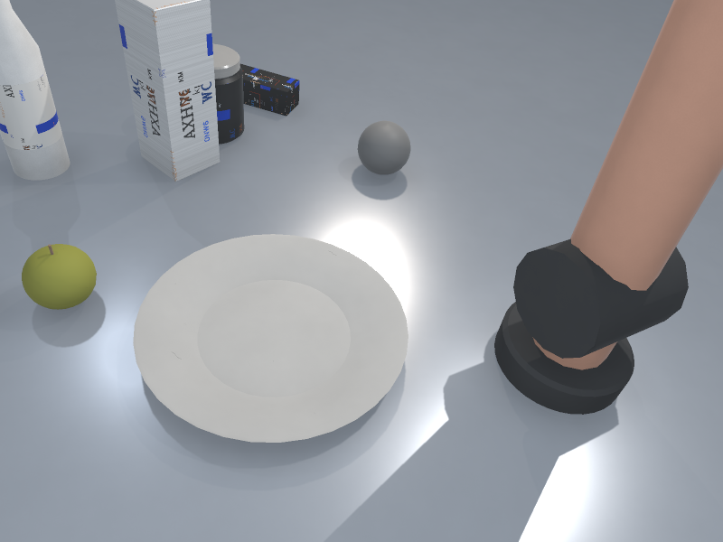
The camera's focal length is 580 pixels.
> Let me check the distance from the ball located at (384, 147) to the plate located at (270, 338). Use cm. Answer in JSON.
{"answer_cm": 29.1}
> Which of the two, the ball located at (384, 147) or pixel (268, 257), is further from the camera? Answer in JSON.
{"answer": "ball located at (384, 147)"}
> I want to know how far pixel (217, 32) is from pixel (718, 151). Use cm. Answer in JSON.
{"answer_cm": 86.7}
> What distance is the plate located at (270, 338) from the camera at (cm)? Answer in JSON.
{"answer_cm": 53.1}
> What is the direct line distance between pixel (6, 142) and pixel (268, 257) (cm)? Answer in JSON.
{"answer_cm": 31.8}
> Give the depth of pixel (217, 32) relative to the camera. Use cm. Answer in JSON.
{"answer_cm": 100.6}
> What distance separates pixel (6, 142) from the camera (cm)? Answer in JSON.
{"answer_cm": 63.2}
